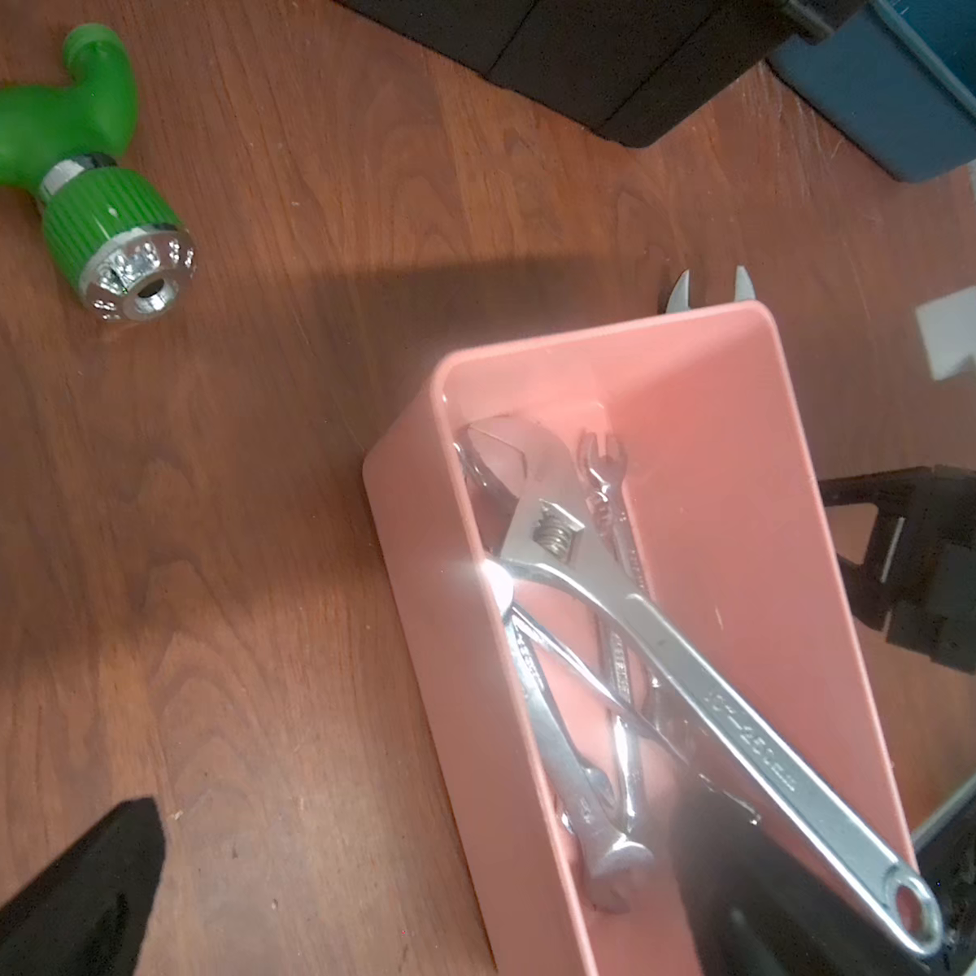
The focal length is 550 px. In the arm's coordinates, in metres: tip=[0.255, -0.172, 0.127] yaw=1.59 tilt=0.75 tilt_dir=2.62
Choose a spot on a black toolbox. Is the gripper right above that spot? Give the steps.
Black toolbox: pixel (621, 63)
Spot straight below the gripper: (286, 691)
Error right in the picture ~ 0.133 m
Error up in the picture ~ 0.259 m
Picture right, in the arm's axes = (cos(yaw), sin(yaw)) = (cos(1.59), sin(1.59)) = (-0.019, 1.000)
Picture up, in the arm's axes = (-sin(yaw), cos(yaw)) = (-1.000, -0.019)
Move = error right * picture right + error up * picture up = 0.133 * (-0.019, 1.000) + 0.259 * (-1.000, -0.019) = (-0.262, 0.128) m
Target = tip + move = (0.255, -0.172) + (-0.262, 0.128) = (-0.007, -0.044) m
Distance to move = sqrt((-0.262)**2 + 0.128**2) = 0.292 m
Lined up (within 0.02 m)? 0.292 >= 0.02, so no
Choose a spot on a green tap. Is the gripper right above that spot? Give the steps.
Green tap: pixel (36, 137)
Spot straight below the gripper: (286, 691)
Error right in the picture ~ -0.085 m
Error up in the picture ~ 0.157 m
Picture right, in the arm's axes = (cos(yaw), sin(yaw)) = (cos(1.59), sin(1.59)) = (-0.019, 1.000)
Picture up, in the arm's axes = (-sin(yaw), cos(yaw)) = (-1.000, -0.019)
Move = error right * picture right + error up * picture up = -0.085 * (-0.019, 1.000) + 0.157 * (-1.000, -0.019) = (-0.155, -0.088) m
Target = tip + move = (0.255, -0.172) + (-0.155, -0.088) = (0.100, -0.260) m
Distance to move = sqrt((-0.155)**2 + (-0.088)**2) = 0.178 m
Lined up (within 0.02 m)? 0.178 >= 0.02, so no
